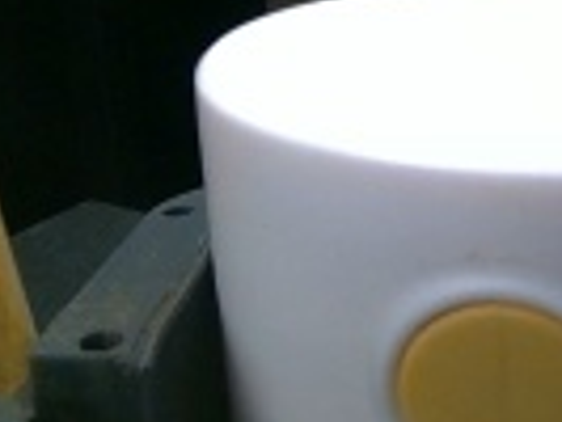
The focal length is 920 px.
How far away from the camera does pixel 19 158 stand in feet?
5.298

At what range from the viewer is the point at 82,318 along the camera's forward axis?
8.1 cm

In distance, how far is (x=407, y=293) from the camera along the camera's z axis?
6.3 cm

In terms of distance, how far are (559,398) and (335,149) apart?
0.075 feet

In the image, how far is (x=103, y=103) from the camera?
1581mm

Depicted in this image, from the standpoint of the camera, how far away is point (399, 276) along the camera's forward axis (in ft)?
0.205

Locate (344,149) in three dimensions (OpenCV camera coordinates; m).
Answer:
(0.004, -0.004, 0.062)

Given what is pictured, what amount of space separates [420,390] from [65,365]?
2.9 cm

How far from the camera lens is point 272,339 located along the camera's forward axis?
0.074 m

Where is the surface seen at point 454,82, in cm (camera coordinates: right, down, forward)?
(1.4, -1.0, 7.1)

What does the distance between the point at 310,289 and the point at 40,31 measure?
1.590 meters

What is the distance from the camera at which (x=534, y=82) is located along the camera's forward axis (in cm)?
7.0

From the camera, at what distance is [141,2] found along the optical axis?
1.538 metres

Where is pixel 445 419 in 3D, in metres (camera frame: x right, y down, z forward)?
(0.012, 0.015, 0.064)

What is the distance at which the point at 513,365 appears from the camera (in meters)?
0.061

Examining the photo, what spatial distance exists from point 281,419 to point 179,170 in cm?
157.5

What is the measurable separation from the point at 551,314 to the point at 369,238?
0.044 feet
